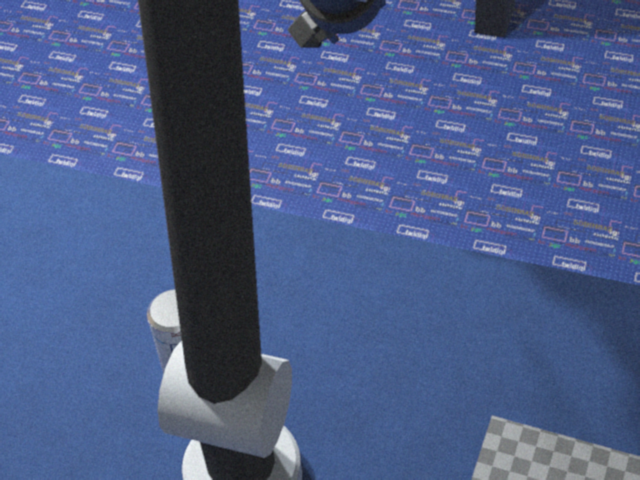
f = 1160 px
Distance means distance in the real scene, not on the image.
* **Euclidean distance pixel x=197, y=360 to pixel x=32, y=245:** 481 millimeters
* **distance from camera to pixel x=166, y=235:** 1381 millimeters
* **camera depth of pixel x=197, y=360:** 977 millimeters
* **further back: pixel x=234, y=0 or pixel x=32, y=245:** pixel x=32, y=245
* **pixel x=251, y=76 range from camera:** 2626 millimeters
